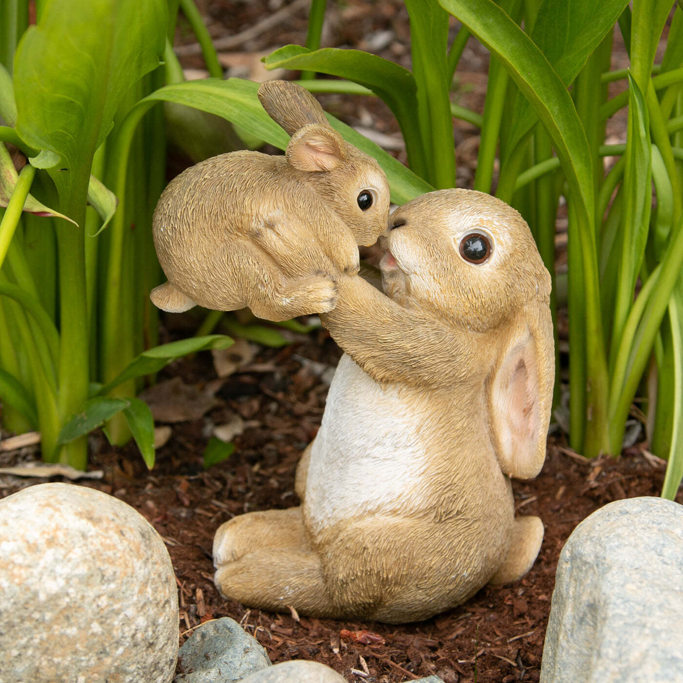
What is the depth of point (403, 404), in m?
1.32
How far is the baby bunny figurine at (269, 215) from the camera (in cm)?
129.1
